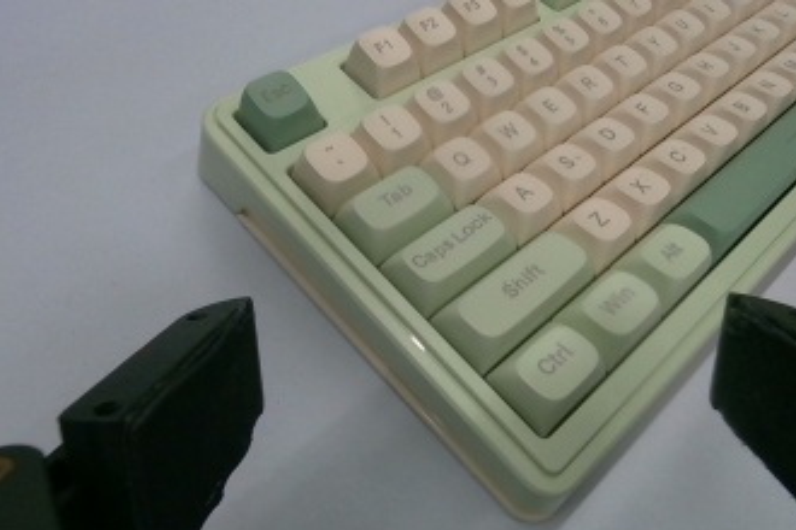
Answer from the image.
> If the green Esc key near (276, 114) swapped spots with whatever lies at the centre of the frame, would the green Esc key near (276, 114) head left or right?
right
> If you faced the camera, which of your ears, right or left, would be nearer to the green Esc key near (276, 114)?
right
